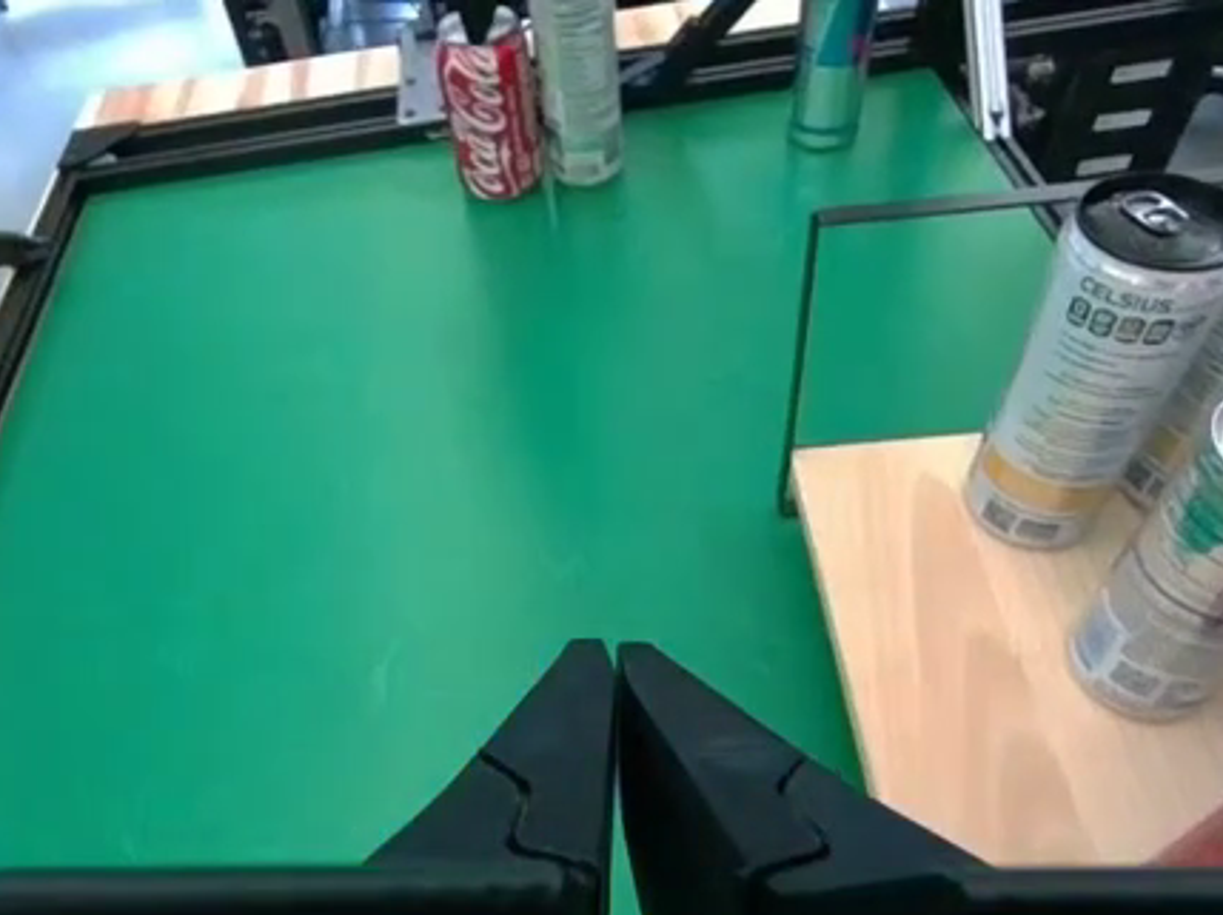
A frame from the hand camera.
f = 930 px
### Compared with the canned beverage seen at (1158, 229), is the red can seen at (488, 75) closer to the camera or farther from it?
farther

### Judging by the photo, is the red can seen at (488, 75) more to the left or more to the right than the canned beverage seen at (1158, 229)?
left

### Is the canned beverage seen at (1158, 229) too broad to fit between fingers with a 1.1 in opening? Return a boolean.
true

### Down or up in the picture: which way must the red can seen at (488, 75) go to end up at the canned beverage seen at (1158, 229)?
down

